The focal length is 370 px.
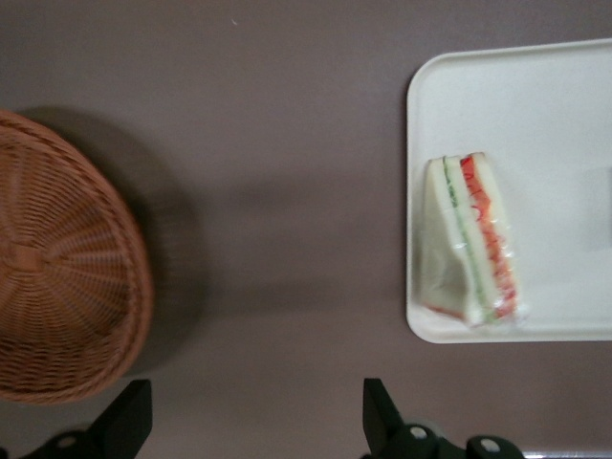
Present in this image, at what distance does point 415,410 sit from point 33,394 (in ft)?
1.322

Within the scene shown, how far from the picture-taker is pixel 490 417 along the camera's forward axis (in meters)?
0.403

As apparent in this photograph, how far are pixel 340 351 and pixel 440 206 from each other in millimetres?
190

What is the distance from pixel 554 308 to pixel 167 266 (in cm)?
39.1

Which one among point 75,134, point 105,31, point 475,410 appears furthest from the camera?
point 475,410

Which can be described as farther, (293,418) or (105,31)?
(293,418)

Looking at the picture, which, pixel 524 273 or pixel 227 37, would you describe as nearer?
pixel 227 37

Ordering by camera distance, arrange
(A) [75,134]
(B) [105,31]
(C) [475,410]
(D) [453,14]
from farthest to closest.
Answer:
(C) [475,410] > (A) [75,134] > (B) [105,31] > (D) [453,14]

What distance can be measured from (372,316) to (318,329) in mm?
58

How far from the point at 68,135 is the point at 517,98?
41.2 centimetres

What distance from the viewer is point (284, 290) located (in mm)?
382

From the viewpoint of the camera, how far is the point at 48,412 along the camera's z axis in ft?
1.480

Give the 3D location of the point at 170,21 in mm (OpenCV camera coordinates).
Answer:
(-120, -185, 321)

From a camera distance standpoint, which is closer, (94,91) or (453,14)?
(453,14)

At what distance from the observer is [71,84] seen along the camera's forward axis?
34.1 centimetres

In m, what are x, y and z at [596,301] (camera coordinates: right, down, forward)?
(0.280, 0.066, 0.358)

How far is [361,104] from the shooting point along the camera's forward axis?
0.327m

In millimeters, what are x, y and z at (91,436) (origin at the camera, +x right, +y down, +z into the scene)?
(-58, 54, 99)

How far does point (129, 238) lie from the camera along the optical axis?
31.4 centimetres

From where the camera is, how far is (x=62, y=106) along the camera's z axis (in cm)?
34.7

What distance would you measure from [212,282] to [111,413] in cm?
27.6

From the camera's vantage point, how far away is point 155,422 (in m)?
0.441

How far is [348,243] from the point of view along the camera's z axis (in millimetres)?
363
